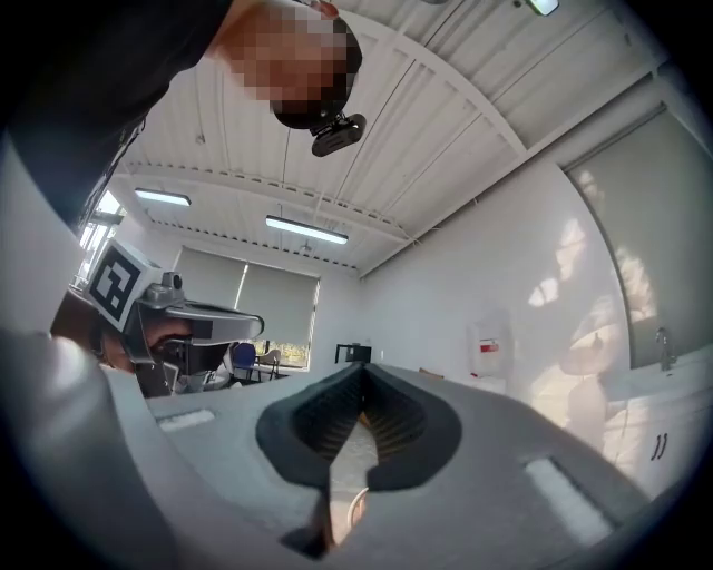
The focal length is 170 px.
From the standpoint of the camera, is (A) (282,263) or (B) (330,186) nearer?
(B) (330,186)

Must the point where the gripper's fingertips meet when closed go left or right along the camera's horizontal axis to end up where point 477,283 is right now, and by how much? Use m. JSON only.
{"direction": "right", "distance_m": 1.313}

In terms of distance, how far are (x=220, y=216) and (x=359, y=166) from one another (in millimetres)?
2899

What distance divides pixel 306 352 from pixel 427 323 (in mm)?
2793

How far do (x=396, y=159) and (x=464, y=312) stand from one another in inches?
74.92

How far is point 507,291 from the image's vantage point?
4.267ft

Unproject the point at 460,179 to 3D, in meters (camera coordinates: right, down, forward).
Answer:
(1.256, -1.261, 1.701)

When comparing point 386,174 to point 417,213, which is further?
point 417,213

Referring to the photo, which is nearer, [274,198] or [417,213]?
[274,198]

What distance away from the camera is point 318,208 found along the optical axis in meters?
2.118

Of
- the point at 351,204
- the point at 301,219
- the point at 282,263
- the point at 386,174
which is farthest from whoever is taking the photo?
the point at 282,263

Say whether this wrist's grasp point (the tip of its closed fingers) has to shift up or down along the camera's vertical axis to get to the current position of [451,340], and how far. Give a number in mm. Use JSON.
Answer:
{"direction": "down", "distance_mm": 642}

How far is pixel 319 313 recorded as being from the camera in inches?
153.94

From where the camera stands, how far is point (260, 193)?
1.932m

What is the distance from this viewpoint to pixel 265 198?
199.2cm

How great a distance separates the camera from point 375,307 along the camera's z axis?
141.71 inches

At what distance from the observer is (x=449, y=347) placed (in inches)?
69.65

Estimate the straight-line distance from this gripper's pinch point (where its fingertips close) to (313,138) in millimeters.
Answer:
2118

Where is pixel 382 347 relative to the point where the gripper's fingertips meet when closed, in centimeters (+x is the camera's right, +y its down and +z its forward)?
(45.2, 120.8, 291.8)

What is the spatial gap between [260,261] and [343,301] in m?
2.294

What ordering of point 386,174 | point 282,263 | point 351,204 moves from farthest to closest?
point 282,263 → point 351,204 → point 386,174

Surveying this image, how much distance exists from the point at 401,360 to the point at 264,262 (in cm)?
364.8

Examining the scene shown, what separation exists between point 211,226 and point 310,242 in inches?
93.04

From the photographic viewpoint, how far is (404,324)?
8.593 feet

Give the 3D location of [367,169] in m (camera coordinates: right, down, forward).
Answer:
(0.095, -1.343, 1.792)

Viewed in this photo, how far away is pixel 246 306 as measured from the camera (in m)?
3.409

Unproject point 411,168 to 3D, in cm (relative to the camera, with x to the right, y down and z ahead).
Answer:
(61.6, -132.8, 170.4)
